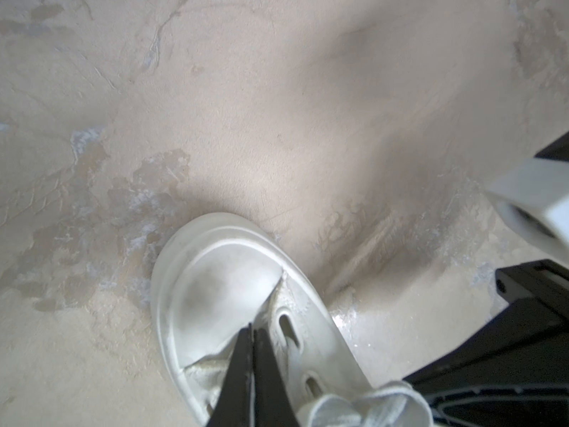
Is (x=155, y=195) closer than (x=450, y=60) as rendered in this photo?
Yes

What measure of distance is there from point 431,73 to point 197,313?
0.267 meters

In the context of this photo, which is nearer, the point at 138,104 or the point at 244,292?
the point at 244,292

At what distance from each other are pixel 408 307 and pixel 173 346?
7.52 inches

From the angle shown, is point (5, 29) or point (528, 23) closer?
point (5, 29)

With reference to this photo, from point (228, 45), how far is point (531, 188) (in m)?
0.184

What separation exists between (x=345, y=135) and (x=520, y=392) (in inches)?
6.43

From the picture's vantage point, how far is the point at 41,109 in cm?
12.9

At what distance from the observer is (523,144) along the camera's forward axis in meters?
0.269

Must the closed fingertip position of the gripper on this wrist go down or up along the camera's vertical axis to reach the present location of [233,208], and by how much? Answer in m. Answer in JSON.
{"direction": "up", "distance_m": 0.052}

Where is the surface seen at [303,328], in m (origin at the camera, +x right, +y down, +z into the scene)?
(0.009, 0.057, 0.131)

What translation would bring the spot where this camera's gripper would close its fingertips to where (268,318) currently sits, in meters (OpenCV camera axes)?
(0.004, 0.001, 0.028)

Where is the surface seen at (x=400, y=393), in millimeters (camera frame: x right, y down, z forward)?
(56, 83, 129)

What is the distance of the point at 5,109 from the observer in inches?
4.81

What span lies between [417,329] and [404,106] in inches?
7.08

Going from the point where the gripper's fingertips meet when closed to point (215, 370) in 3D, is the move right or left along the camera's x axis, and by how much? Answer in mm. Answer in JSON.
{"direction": "left", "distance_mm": 21}

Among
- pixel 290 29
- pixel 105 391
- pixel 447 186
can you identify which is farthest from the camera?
pixel 447 186

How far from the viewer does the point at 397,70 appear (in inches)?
8.62

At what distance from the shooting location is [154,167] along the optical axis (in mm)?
151

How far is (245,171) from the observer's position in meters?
0.173

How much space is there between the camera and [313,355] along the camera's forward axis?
0.423 feet

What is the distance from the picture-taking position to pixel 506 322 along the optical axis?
0.141 meters

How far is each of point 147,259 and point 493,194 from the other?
18.7 centimetres

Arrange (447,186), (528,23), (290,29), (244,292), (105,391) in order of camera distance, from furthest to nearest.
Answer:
(528,23) → (447,186) → (290,29) → (105,391) → (244,292)

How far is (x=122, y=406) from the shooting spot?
145 millimetres

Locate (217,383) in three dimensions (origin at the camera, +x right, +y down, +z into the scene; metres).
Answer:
(-0.034, 0.080, 0.118)

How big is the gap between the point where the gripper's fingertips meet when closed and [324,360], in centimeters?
5.6
